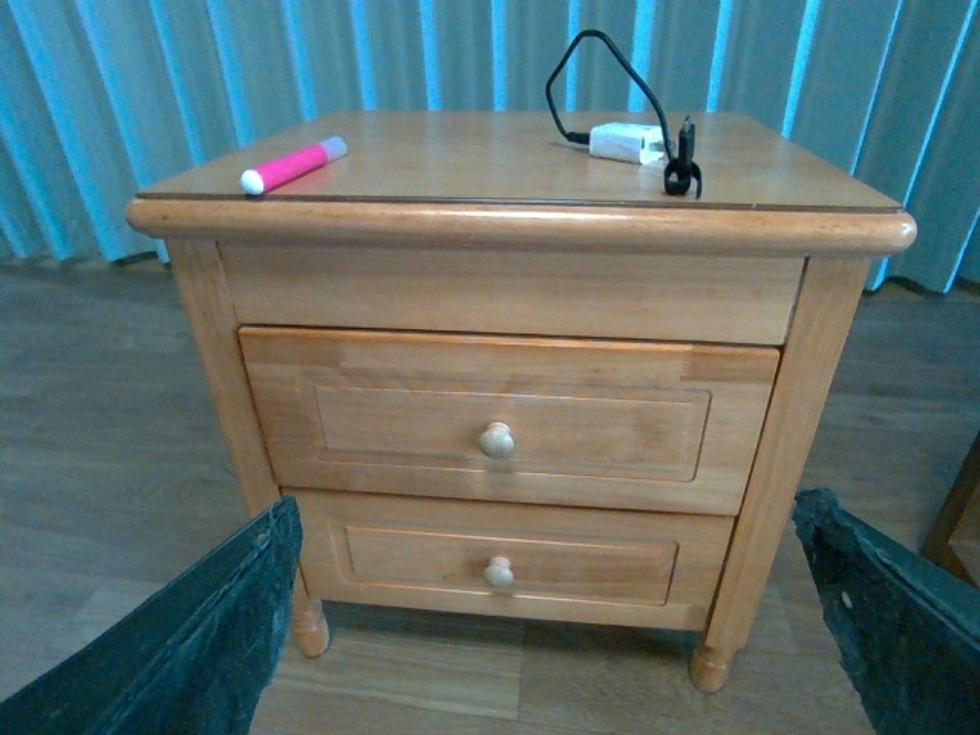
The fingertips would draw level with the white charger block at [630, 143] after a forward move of 15.7 inches.
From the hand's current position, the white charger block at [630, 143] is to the right.
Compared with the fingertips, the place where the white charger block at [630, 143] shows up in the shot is higher.
